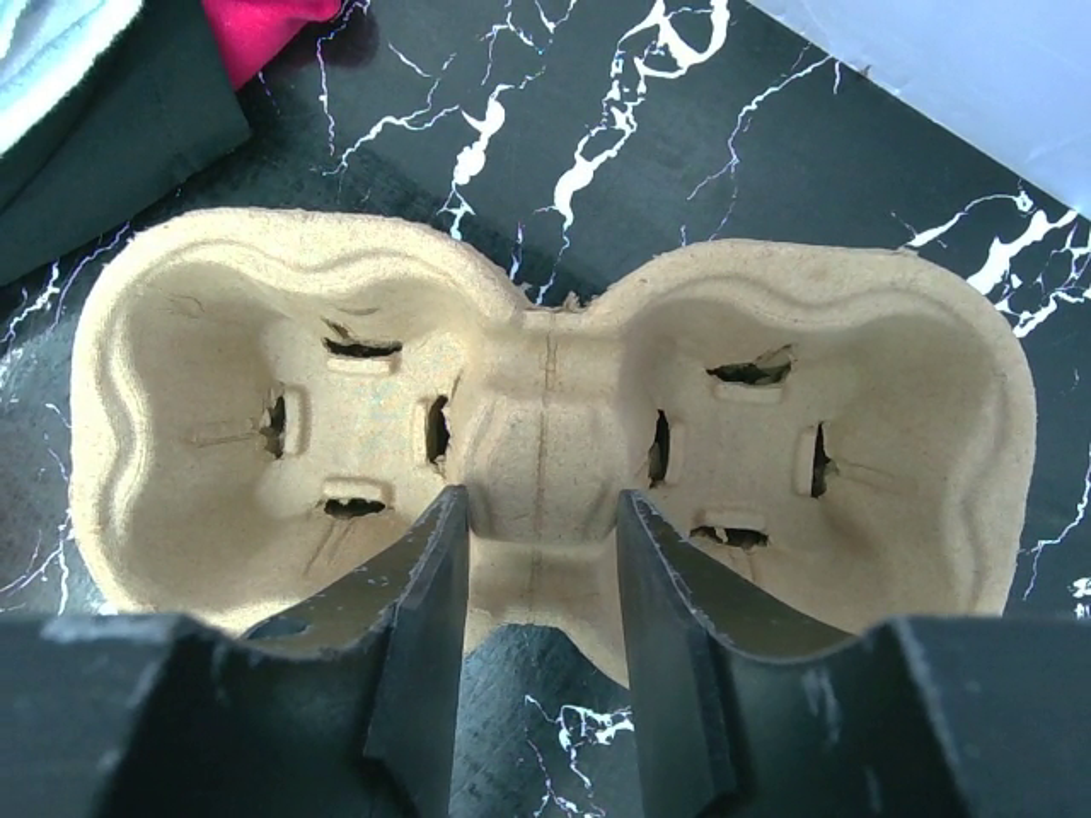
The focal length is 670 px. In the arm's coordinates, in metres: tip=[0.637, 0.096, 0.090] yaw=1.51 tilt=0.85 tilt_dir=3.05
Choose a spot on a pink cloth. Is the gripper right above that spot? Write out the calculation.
Pink cloth: at (251, 29)
Spot straight below the gripper: (544, 503)
Offset right in the image ≈ -0.086 m
Offset up in the image ≈ 0.136 m
Image right, in the arm's axes = (cos(yaw), sin(yaw)) = (cos(1.51), sin(1.51)) = (0.061, 0.998)
Image up, in the arm's axes = (-sin(yaw), cos(yaw)) = (-0.998, 0.061)
Move = offset right * image right + offset up * image up = -0.086 * (0.061, 0.998) + 0.136 * (-0.998, 0.061) = (-0.141, -0.078) m
New position = tip + move = (0.637, 0.096) + (-0.141, -0.078) = (0.496, 0.018) m
Length of the move = sqrt((-0.141)^2 + (-0.078)^2) = 0.161 m
Lined up (within 0.02 m)? 0.161 >= 0.02, so no
